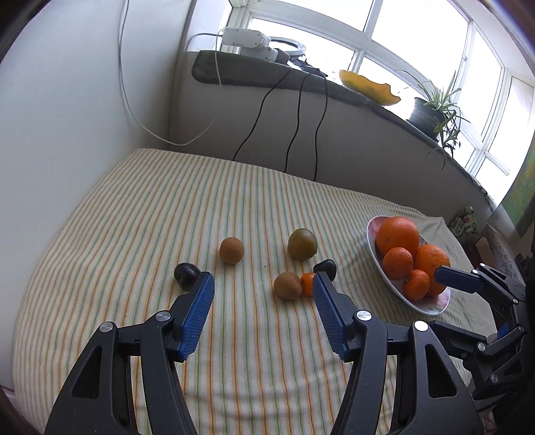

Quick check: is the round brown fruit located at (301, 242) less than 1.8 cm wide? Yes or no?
No.
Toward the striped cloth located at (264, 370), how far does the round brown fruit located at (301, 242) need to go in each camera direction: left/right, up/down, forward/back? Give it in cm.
Left by 4.0 cm / down by 9.3 cm / back by 8.6 cm.
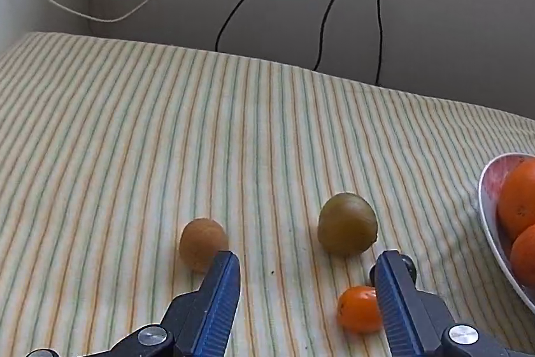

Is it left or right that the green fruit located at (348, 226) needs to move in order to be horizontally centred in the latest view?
Left.
